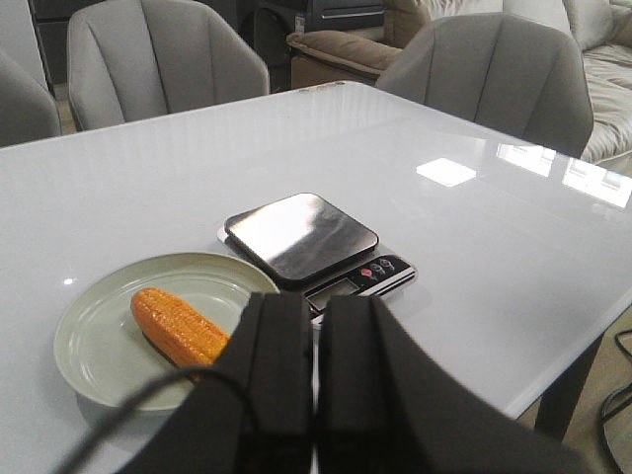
Prompt: Distance of the point at (x=65, y=180) from the lens? Measure in centimeters.
Response: around 71.2 cm

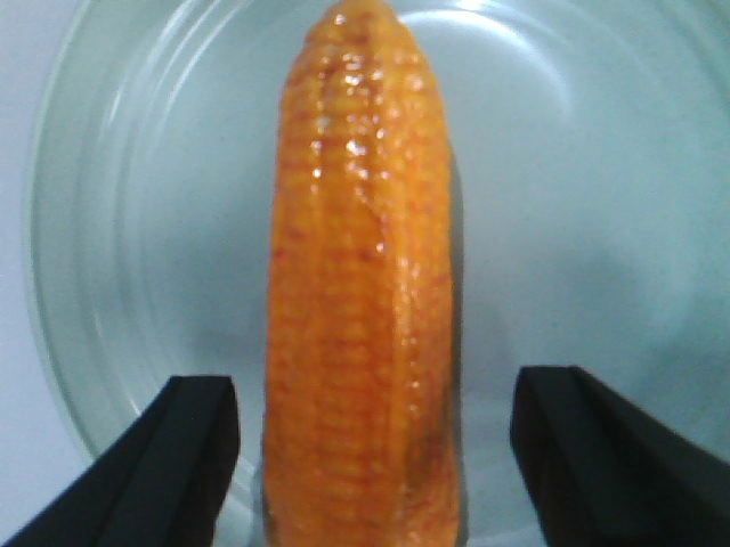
Prompt: Distance of the point at (x=323, y=413) from the lens? Measure in centimeters.
Response: around 11.3 cm

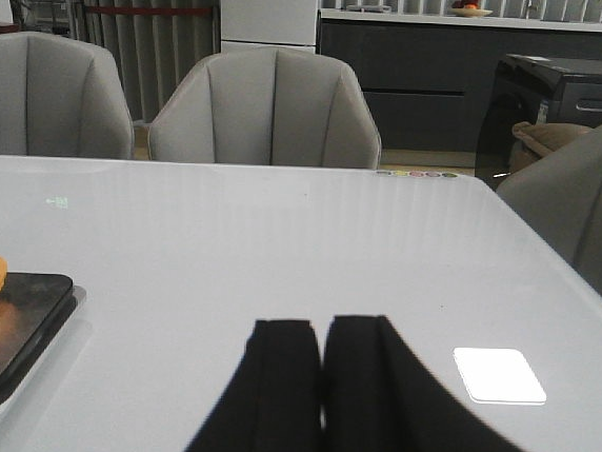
Prompt: Distance of the point at (x=275, y=409) from the lens? Measure in centimeters.
Response: around 8.8 cm

